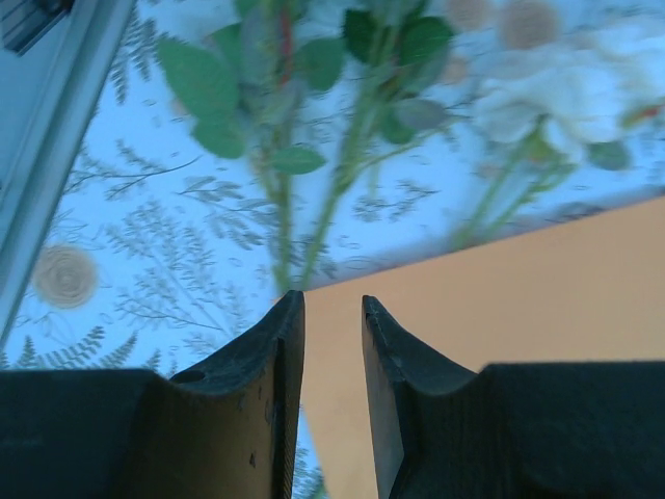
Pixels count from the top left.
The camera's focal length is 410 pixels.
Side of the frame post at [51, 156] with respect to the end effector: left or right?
left

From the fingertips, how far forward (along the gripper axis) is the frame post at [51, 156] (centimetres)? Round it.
12

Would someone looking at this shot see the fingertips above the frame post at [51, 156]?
no

